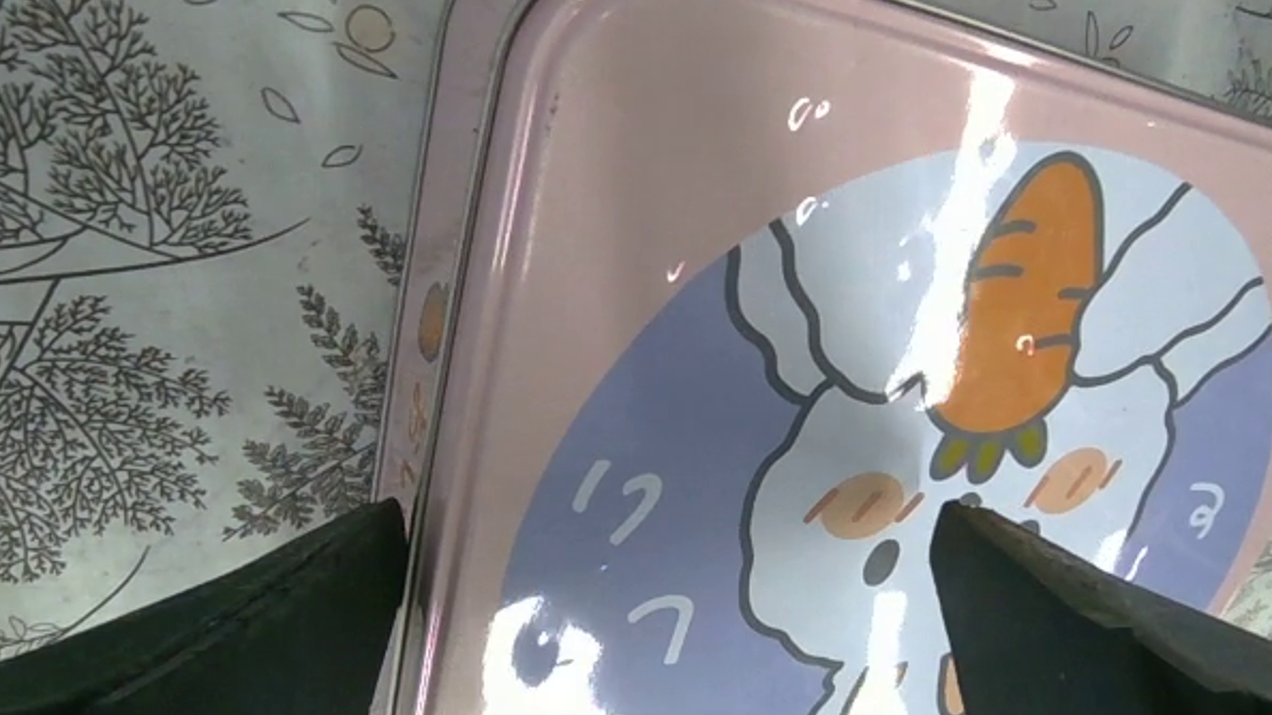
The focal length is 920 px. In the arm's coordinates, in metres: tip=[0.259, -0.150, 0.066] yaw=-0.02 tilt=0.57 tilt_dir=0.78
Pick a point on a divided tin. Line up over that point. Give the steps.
Divided tin: at (857, 268)
Spot straight below the gripper: (676, 527)
Error right in the image ~ 0.024 m
Error up in the image ~ 0.043 m
Image right, in the arm's axes = (cos(yaw), sin(yaw)) = (cos(-0.02), sin(-0.02)) = (1.000, -0.020)
Image up, in the arm's axes = (-sin(yaw), cos(yaw)) = (0.020, 1.000)
Move = error right * image right + error up * image up = 0.024 * (1.000, -0.020) + 0.043 * (0.020, 1.000) = (0.025, 0.043) m
Goal = tip + move = (0.259, -0.150) + (0.025, 0.043) = (0.284, -0.107) m
Length of the move = sqrt(0.025**2 + 0.043**2) = 0.050 m
Lined up to begin with (within 0.02 m)? 0.050 >= 0.02, so no
